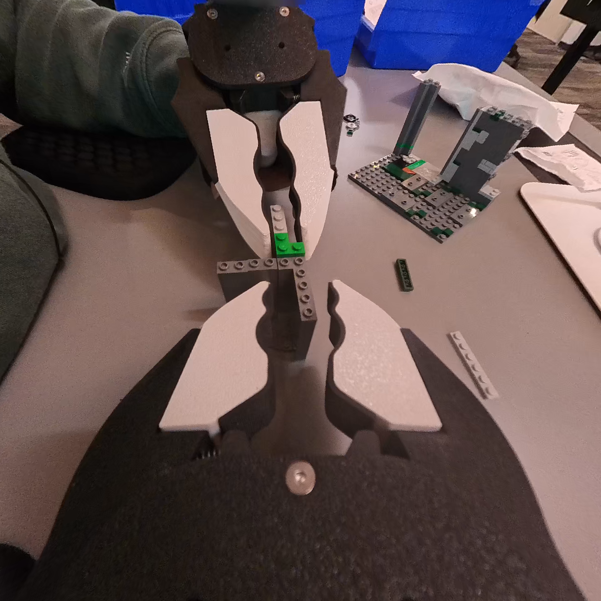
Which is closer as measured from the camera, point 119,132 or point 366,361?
point 366,361

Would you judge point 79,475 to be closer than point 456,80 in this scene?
Yes

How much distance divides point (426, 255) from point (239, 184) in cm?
17.8

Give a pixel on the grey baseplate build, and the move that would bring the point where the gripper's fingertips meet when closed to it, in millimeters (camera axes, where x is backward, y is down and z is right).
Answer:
(423, 201), offset (-125, -97, 131)

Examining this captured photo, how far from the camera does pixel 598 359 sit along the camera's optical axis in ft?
0.624

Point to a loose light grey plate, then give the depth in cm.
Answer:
[473, 364], 17.8 cm

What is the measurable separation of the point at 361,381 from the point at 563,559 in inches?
6.65

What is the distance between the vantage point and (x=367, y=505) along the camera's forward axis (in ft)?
0.150

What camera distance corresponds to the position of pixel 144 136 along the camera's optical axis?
0.861 ft

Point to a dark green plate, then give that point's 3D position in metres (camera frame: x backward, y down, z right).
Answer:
(404, 274), at (-0.215, -0.022, 0.089)

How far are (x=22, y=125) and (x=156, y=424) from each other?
427 millimetres

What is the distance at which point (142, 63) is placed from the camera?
0.670 ft

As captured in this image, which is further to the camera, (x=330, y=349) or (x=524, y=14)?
(x=524, y=14)

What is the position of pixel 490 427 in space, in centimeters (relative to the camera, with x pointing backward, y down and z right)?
(-6.2, 3.1, 4.7)

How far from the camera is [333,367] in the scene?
0.256ft

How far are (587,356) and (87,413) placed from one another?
0.345 metres

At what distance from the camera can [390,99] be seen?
1.343ft

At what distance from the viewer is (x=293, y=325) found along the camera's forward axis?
155 mm

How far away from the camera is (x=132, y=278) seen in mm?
198

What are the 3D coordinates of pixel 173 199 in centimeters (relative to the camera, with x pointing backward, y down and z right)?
(-24.8, -9.9, -12.4)
